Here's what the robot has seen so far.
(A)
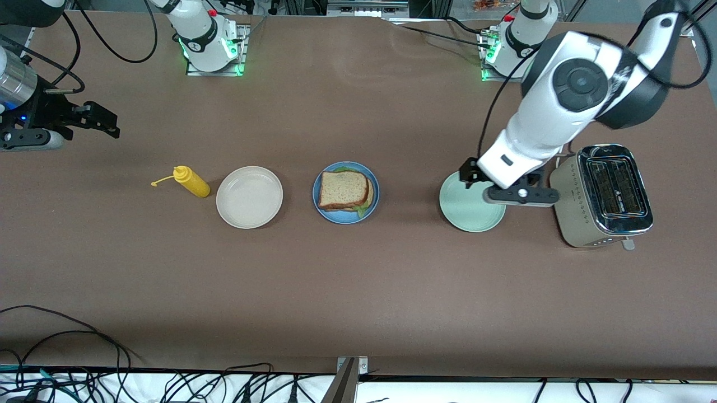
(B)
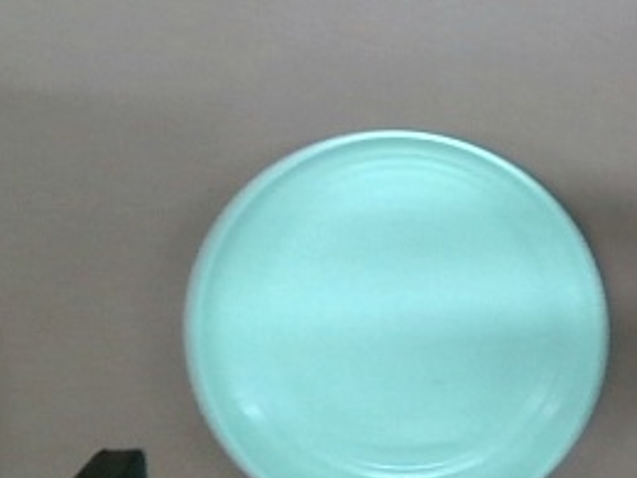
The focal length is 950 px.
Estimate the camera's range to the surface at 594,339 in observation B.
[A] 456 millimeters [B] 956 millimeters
A
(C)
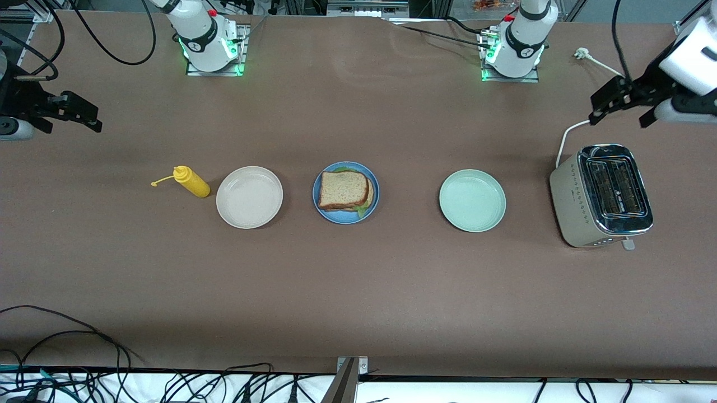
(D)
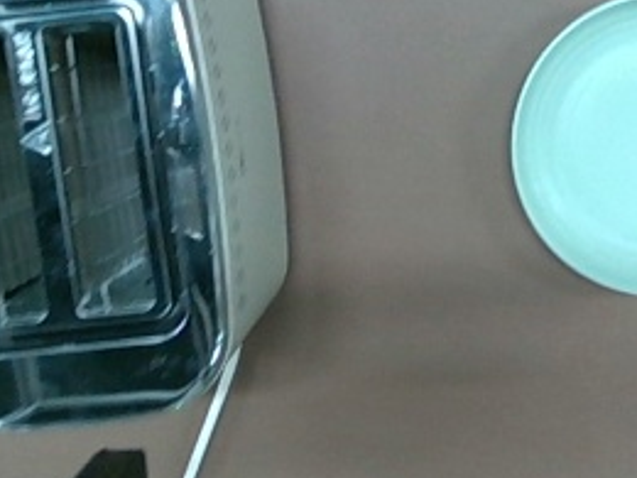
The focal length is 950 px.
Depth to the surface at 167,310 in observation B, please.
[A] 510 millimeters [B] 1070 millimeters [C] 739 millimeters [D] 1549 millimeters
A
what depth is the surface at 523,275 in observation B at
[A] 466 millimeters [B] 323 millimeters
A
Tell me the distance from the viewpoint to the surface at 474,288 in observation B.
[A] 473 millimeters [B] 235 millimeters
A
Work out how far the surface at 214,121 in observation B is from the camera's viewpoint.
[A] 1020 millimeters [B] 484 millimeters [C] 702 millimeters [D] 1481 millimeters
B
